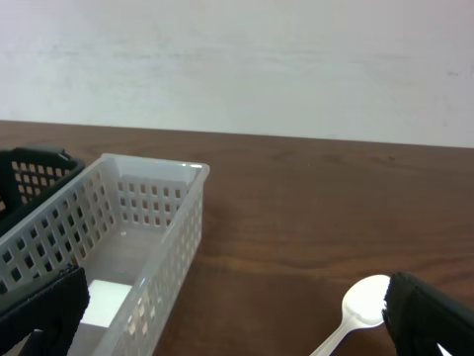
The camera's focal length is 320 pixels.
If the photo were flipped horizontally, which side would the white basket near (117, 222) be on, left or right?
Right.
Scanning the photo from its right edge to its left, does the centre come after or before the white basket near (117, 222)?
Before.
